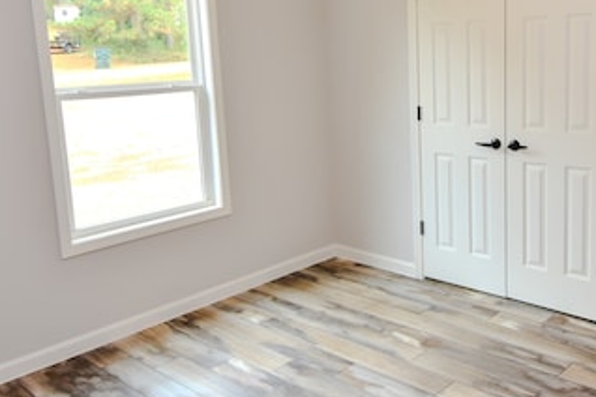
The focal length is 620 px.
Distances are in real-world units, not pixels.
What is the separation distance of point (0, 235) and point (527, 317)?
8.87ft

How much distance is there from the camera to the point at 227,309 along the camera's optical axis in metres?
3.90

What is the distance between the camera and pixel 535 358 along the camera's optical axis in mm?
2948

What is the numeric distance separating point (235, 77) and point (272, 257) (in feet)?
4.04

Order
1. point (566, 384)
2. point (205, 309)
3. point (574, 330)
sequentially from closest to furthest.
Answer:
point (566, 384) < point (574, 330) < point (205, 309)

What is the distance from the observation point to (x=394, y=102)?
13.1ft

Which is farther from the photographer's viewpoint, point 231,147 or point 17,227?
point 231,147

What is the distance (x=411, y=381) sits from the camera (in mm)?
2880

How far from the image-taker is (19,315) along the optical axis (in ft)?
10.8

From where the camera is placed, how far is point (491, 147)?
11.4ft

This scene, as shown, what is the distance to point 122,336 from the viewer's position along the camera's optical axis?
3.64 metres

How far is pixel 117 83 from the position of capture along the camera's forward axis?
11.4ft

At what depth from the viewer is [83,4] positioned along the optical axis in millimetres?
3307

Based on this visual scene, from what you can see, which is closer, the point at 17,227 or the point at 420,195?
the point at 17,227

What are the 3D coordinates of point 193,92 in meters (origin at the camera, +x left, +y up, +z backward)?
(0.59, 0.63, -3.79)

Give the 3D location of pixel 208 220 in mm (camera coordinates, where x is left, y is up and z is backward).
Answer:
(515, -122, -3913)

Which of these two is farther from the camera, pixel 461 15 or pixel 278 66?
pixel 278 66

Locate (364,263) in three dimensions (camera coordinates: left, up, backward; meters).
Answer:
(-0.49, -0.46, -4.48)

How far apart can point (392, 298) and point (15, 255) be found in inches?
79.8

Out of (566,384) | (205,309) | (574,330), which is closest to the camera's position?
(566,384)

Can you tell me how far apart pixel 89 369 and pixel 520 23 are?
2838mm

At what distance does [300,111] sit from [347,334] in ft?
5.35

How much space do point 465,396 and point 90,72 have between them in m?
2.45
